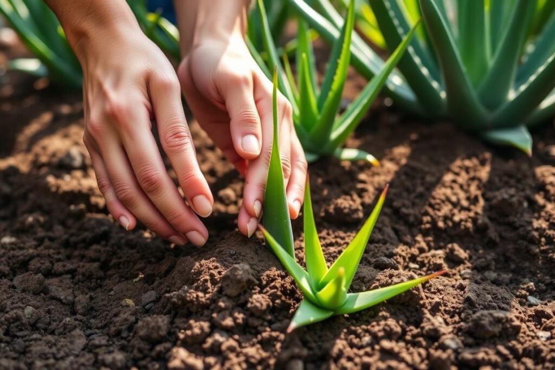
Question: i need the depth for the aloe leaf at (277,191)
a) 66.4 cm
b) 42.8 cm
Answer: a

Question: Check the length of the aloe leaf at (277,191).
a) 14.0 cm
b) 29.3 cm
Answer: a

